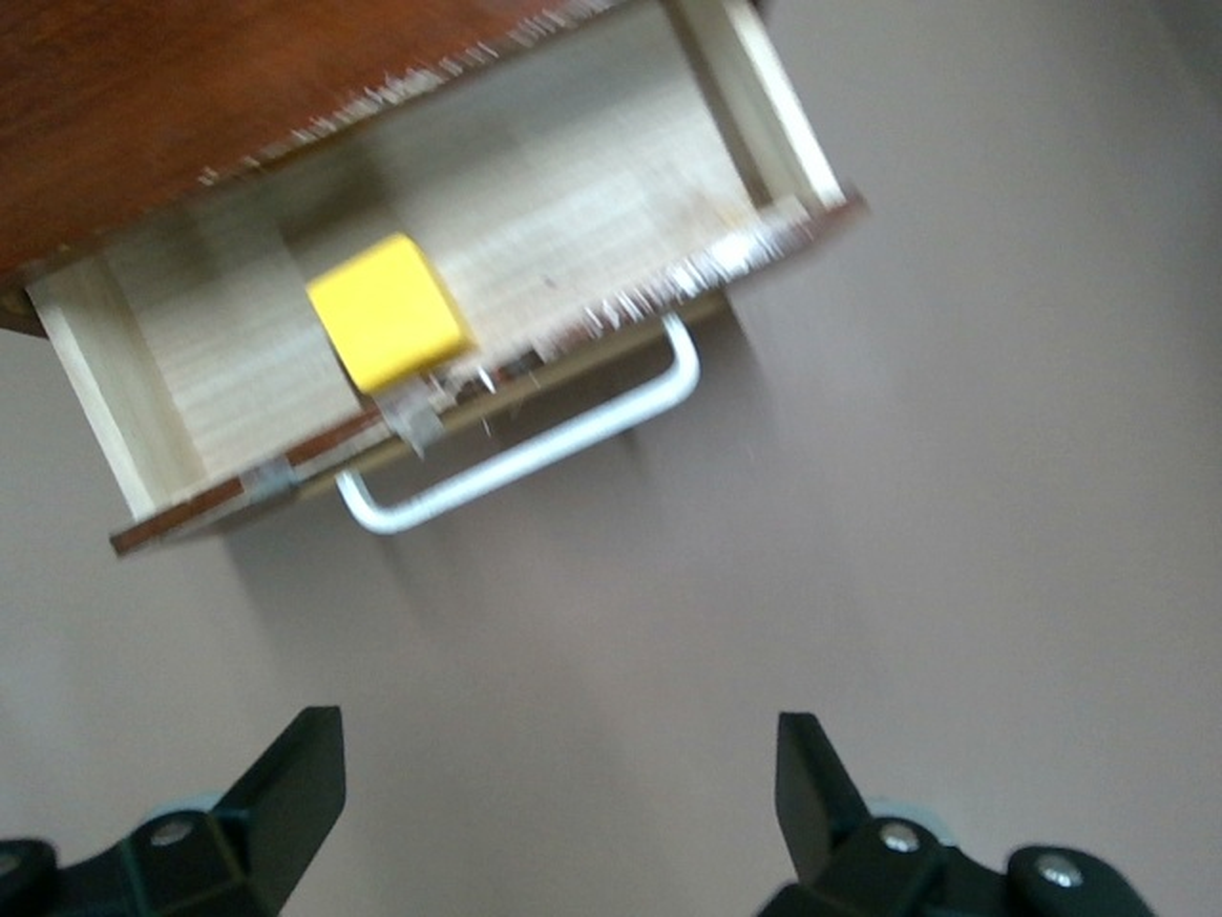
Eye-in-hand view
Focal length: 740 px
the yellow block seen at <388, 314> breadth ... 5.1 cm
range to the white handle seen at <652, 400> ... 32.2 cm
